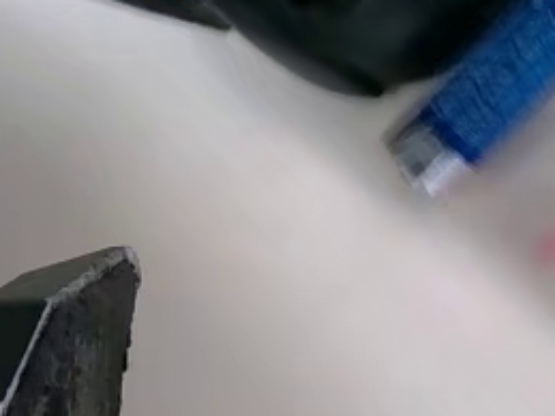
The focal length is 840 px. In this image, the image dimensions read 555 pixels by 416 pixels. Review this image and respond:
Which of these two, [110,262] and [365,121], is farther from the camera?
[365,121]

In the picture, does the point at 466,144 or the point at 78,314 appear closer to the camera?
the point at 78,314

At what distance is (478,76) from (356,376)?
0.053m

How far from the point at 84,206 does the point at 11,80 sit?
0.118 ft

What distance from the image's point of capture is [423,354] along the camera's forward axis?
0.135 m

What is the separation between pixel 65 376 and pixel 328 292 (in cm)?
7.5

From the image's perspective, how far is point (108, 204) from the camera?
0.167 meters

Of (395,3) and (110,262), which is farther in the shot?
(395,3)

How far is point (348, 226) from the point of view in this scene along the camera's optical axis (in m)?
0.146

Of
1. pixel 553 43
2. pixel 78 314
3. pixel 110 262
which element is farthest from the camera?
pixel 553 43

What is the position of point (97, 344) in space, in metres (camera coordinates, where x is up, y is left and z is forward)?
(-0.014, 0.019, 0.087)

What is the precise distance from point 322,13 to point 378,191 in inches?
1.26

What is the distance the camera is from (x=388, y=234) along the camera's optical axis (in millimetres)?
142

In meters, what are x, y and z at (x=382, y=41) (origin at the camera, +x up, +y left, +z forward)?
(0.026, -0.016, 0.133)

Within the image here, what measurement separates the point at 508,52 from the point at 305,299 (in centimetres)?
5.3

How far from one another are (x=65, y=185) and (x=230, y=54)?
4.4 centimetres

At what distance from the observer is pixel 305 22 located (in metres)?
0.132

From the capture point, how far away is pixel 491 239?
13.4cm

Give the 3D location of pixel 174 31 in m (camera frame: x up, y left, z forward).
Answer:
(0.035, 0.020, 0.167)

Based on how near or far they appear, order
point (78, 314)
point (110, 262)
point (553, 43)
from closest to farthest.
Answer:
point (78, 314) < point (110, 262) < point (553, 43)

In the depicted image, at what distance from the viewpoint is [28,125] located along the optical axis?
0.180 metres

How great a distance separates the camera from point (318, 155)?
0.151m

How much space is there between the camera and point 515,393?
12.7 centimetres
